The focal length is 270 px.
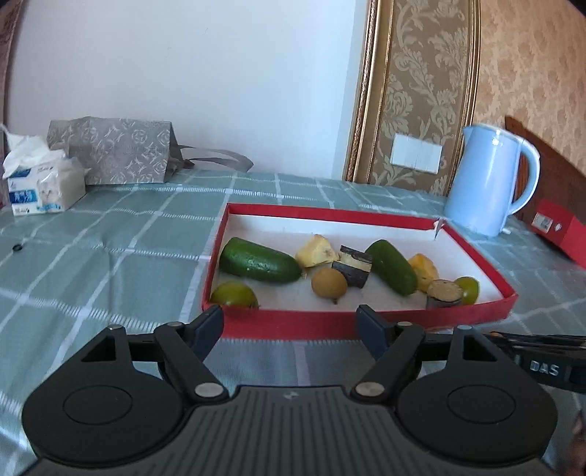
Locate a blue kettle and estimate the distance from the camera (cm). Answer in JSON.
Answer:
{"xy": [489, 182], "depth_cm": 45.1}

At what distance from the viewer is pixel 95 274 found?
8.66 inches

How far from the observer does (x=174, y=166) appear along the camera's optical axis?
0.511 meters

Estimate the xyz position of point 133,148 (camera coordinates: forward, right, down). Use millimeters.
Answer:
(428, -291, -176)

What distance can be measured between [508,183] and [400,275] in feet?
1.430

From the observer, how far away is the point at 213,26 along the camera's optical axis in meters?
0.563

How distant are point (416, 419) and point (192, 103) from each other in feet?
2.660

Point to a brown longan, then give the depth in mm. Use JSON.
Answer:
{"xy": [328, 286], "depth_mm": 230}

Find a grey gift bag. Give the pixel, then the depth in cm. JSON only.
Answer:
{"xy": [113, 150], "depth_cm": 41.5}

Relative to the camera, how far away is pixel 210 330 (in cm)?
11.7

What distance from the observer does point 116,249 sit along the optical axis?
0.861ft

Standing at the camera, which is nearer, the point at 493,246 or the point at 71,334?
the point at 71,334

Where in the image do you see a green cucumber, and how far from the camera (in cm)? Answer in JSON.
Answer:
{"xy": [258, 261], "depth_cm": 23.7}

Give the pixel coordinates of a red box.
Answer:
(558,230)

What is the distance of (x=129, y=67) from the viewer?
0.574 metres

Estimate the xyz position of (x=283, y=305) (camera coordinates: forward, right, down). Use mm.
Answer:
(228, -5, 52)

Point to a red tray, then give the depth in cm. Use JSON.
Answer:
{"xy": [329, 214], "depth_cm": 35.3}

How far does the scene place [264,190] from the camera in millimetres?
501

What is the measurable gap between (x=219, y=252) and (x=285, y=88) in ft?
1.994

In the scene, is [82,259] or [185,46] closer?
[82,259]

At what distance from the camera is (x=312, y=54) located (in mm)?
636

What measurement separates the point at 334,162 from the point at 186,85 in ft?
1.601

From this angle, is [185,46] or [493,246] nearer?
[493,246]
